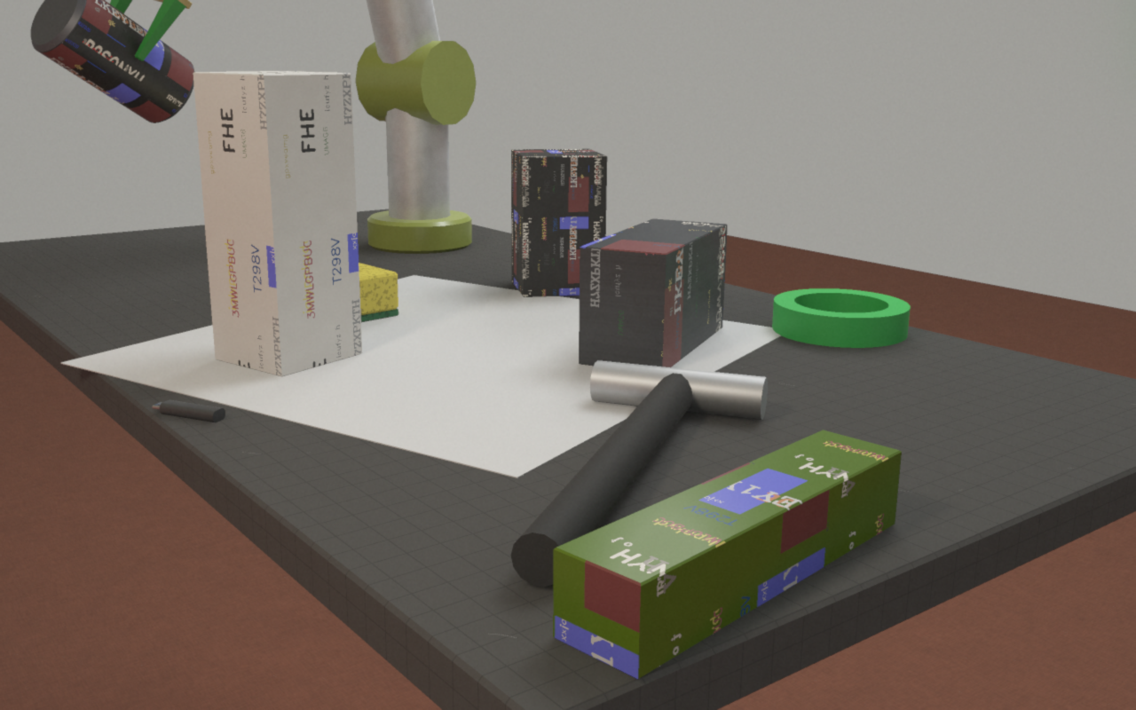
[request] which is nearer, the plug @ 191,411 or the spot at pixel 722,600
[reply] It's the spot at pixel 722,600.
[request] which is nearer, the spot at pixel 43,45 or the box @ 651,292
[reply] It's the box @ 651,292.
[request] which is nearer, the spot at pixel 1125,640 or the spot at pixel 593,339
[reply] It's the spot at pixel 593,339.
